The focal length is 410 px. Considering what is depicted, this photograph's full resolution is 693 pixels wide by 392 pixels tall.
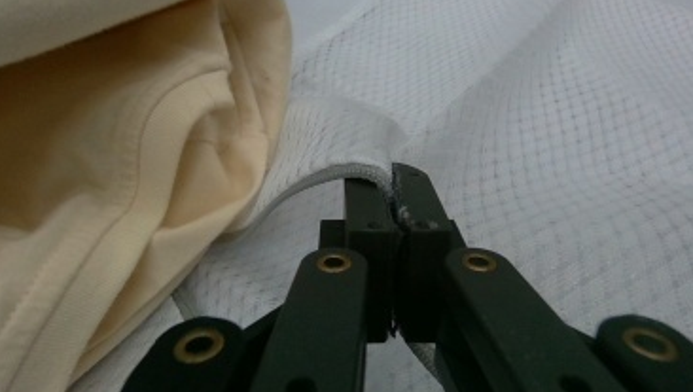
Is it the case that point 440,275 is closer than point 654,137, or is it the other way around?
point 440,275

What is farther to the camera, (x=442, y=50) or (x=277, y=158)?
(x=442, y=50)

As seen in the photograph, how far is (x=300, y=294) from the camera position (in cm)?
6.5

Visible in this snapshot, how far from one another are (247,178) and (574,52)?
0.206 m

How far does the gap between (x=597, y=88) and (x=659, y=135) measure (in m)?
0.041

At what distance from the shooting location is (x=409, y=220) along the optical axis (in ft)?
0.266

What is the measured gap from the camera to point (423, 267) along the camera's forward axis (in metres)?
0.078

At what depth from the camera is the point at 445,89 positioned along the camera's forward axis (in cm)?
22.5

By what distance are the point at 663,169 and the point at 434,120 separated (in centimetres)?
10.3

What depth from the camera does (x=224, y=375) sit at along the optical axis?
5.2 cm

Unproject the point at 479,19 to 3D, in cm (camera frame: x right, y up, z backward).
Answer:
(9.0, 11.8, -27.0)

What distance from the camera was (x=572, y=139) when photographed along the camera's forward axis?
191mm

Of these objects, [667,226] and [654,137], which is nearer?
[667,226]

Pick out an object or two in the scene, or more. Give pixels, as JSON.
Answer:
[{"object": "mesh bag", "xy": [544, 120]}, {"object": "garment", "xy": [101, 148]}]

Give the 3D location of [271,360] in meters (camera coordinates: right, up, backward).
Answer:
(-0.009, -0.021, -0.052)

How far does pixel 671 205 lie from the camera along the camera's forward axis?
0.526 ft

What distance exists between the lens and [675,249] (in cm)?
14.8

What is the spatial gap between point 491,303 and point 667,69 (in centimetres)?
23.3
